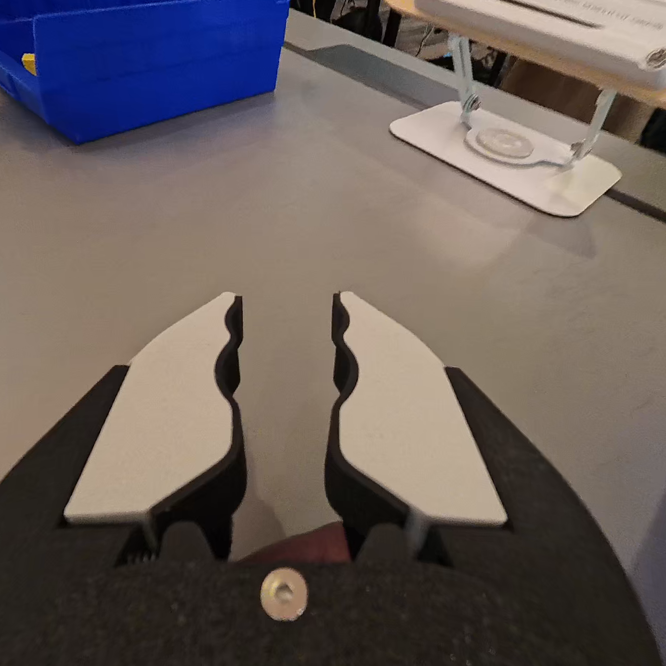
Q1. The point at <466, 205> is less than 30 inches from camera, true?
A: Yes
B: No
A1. A

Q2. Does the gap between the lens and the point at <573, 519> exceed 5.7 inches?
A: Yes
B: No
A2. B

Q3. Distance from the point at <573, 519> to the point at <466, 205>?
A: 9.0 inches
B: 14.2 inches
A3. B

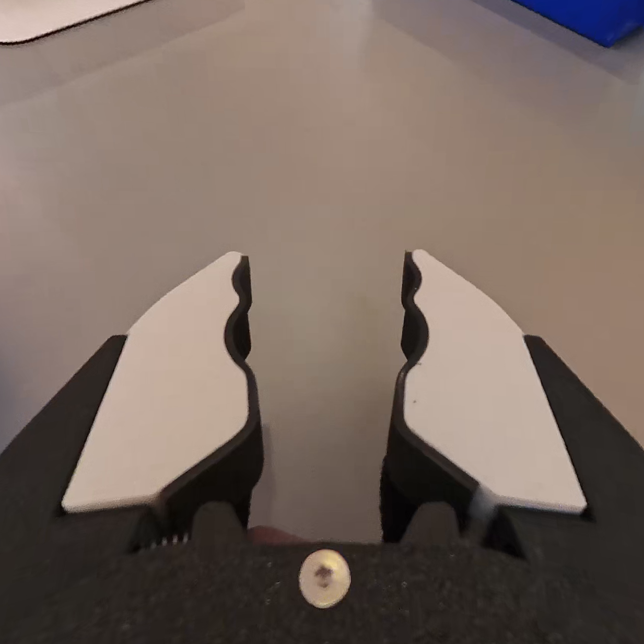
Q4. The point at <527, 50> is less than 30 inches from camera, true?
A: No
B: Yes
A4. B

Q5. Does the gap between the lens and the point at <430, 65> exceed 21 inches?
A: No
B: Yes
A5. A

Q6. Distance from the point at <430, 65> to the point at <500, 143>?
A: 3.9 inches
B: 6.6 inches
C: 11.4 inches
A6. A

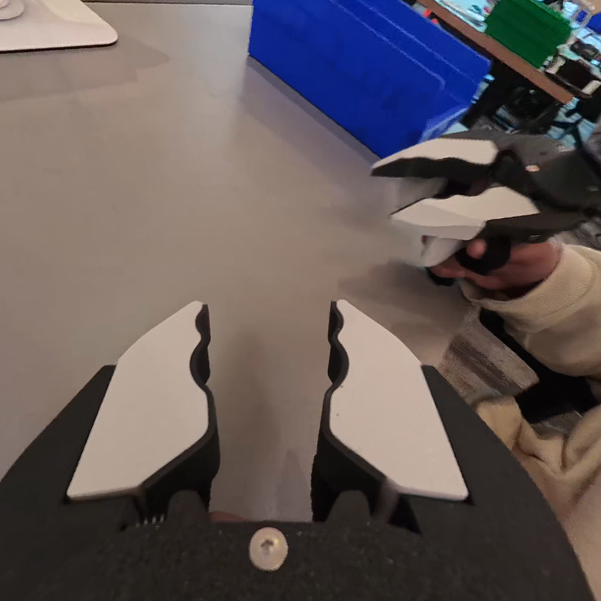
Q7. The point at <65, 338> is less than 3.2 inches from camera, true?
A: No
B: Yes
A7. A

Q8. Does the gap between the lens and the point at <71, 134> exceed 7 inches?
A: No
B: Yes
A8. B

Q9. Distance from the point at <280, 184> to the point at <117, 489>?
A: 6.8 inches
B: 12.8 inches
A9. B

